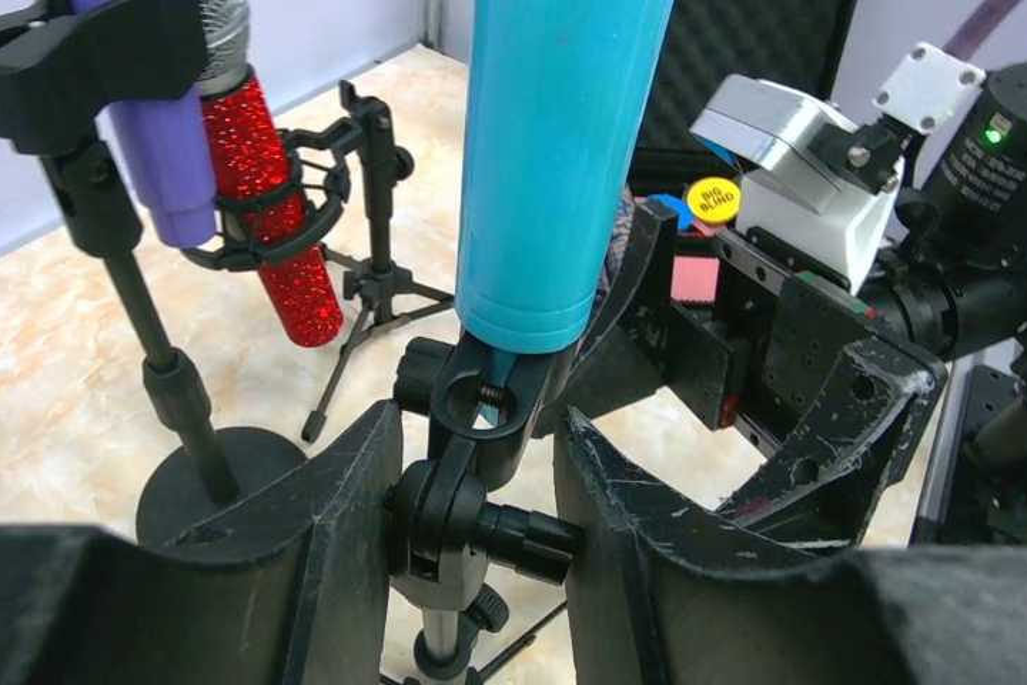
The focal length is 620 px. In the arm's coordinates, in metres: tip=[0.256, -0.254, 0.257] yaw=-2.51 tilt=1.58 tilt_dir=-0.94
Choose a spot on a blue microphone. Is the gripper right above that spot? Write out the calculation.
Blue microphone: at (564, 60)
Spot straight below the gripper: (475, 422)
Offset right in the image ≈ 0.009 m
Offset up in the image ≈ 0.014 m
Image right, in the arm's axes = (cos(yaw), sin(yaw)) = (cos(-2.51), sin(-2.51)) = (-0.807, -0.590)
Image up, in the arm's axes = (-sin(yaw), cos(yaw)) = (0.590, -0.807)
Move = offset right * image right + offset up * image up = 0.009 * (-0.807, -0.590) + 0.014 * (0.590, -0.807) = (0.001, -0.017) m
Goal = tip + move = (0.256, -0.254) + (0.001, -0.017) = (0.257, -0.271) m
Distance to move = sqrt(0.001^2 + (-0.017)^2) = 0.017 m
Lined up (within 0.02 m)? 0.017 < 0.02, so yes
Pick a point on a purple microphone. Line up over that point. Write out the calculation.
Purple microphone: at (160, 124)
Spot straight below the gripper: (475, 422)
Offset right in the image ≈ -0.114 m
Offset up in the image ≈ 0.120 m
Image right, in the arm's axes = (cos(yaw), sin(yaw)) = (cos(-2.51), sin(-2.51)) = (-0.807, -0.590)
Image up, in the arm's axes = (-sin(yaw), cos(yaw)) = (0.590, -0.807)
Move = offset right * image right + offset up * image up = -0.114 * (-0.807, -0.590) + 0.120 * (0.590, -0.807) = (0.163, -0.030) m
Goal = tip + move = (0.256, -0.254) + (0.163, -0.030) = (0.419, -0.284) m
Distance to move = sqrt(0.163^2 + (-0.030)^2) = 0.166 m
Lined up before moving (within 0.02 m)? 0.166 >= 0.02, so no
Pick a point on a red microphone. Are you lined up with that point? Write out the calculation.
Red microphone: at (248, 150)
Spot straight below the gripper: (475, 422)
Offset right in the image ≈ -0.105 m
Offset up in the image ≈ 0.176 m
Image right, in the arm's axes = (cos(yaw), sin(yaw)) = (cos(-2.51), sin(-2.51)) = (-0.807, -0.590)
Image up, in the arm's axes = (-sin(yaw), cos(yaw)) = (0.590, -0.807)
Move = offset right * image right + offset up * image up = -0.105 * (-0.807, -0.590) + 0.176 * (0.590, -0.807) = (0.189, -0.080) m
Goal = tip + move = (0.256, -0.254) + (0.189, -0.080) = (0.445, -0.334) m
Distance to move = sqrt(0.189^2 + (-0.080)^2) = 0.205 m
Lined up (within 0.02 m)? 0.205 >= 0.02, so no
